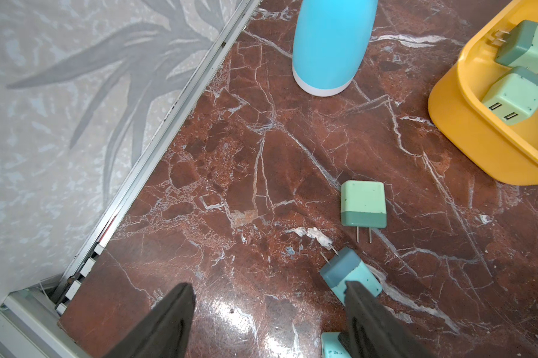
If the arm reached for the image centre instead of the sage green plug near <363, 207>, which way would it be off from the sage green plug, left or right?
A) left B) right
A
If you convert top-origin pixel y to y-up coordinates using y' = height - y, which has the smaller y', the smooth light-blue bottle near <333, 29> or the sage green plug?
A) the smooth light-blue bottle B) the sage green plug
B
To slip past the yellow bin near <489, 145> without contact, should the gripper travel along the left or right part of the frame?
A) left B) right
A
